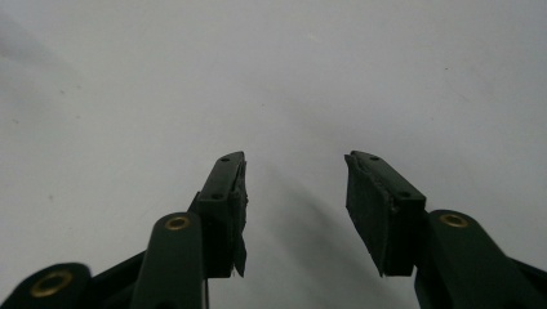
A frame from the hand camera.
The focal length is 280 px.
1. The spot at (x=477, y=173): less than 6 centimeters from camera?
No
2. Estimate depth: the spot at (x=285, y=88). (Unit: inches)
It's roughly 6.1 inches from the lens.
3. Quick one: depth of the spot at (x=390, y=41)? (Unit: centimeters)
Maybe 16.6 centimeters.
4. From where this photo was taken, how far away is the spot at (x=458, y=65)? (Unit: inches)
Looks like 6.2 inches.
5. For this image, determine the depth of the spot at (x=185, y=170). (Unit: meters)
Somewhere near 0.138 meters.
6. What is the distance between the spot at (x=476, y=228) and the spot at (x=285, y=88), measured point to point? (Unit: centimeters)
Best guess: 11.3 centimeters.
